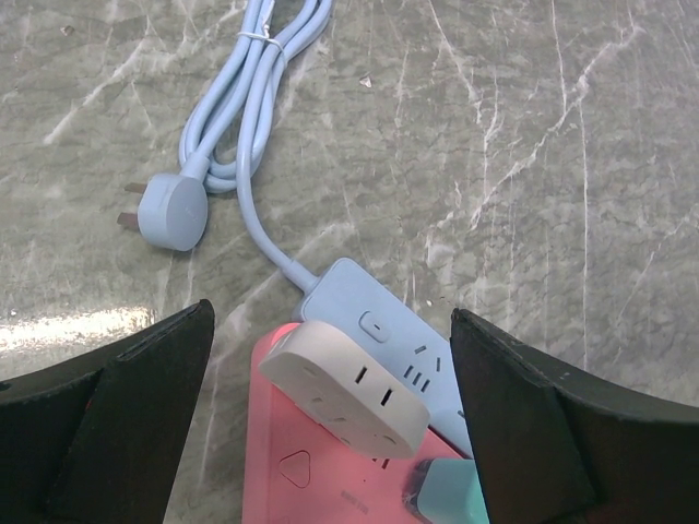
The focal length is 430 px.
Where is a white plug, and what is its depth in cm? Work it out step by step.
Position in the image: (317, 365)
Endpoints: (284, 337), (417, 452)
Size in pixels = √((417 − 284)² + (452 − 337)²) = 176 px
Physical size ≈ 6.4 cm
Distance = focal length × physical size ÷ size in pixels = 430 × 6.4 ÷ 176 = 15.6 cm
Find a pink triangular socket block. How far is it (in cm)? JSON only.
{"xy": [304, 477], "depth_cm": 18.5}
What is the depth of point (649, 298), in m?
0.362
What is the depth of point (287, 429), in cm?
18.8
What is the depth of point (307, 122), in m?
0.272
